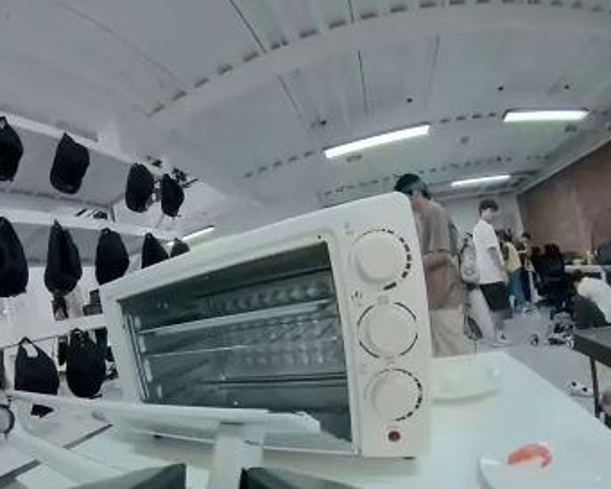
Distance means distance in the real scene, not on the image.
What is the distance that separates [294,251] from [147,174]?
1353 mm

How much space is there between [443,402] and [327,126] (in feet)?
11.946

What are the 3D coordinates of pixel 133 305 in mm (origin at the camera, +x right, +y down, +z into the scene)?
(-259, 82, 350)

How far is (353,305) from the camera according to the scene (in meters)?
0.253

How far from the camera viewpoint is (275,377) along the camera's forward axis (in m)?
0.492

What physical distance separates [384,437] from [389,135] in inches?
134.06

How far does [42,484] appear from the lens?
152 millimetres

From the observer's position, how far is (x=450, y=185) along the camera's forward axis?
17.708ft

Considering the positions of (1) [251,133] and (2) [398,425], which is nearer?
(2) [398,425]

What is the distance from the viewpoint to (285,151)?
4.005 meters

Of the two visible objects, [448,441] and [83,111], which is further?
[83,111]

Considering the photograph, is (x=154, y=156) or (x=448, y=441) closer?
(x=448, y=441)

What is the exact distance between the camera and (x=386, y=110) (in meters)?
3.433

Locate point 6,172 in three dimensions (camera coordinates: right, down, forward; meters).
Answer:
(-0.973, -0.351, 0.608)

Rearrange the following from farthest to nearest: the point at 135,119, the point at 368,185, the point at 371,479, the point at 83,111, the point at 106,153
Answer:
1. the point at 368,185
2. the point at 135,119
3. the point at 83,111
4. the point at 106,153
5. the point at 371,479

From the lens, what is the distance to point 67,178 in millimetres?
857

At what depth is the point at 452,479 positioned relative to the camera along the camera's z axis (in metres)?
0.203

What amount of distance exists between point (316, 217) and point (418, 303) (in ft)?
0.393

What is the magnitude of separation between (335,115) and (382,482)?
364.4 centimetres

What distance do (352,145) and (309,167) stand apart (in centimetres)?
142.6

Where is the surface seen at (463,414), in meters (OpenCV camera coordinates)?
(0.237, 0.213, 0.327)

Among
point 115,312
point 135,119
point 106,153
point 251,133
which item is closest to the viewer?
point 115,312

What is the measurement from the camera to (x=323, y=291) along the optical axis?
304mm
